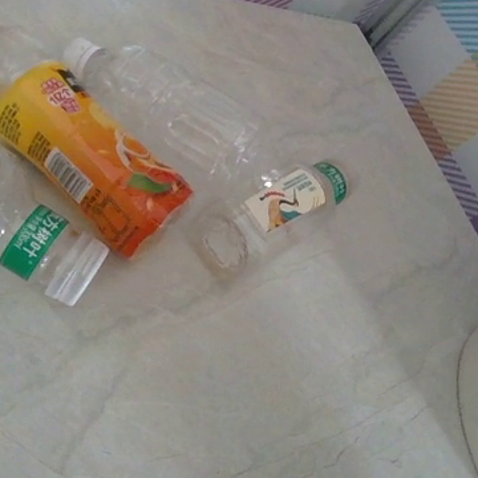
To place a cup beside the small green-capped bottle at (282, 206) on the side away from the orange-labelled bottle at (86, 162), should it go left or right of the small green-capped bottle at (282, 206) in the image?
right
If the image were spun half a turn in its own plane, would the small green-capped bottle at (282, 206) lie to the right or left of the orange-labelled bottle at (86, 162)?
left
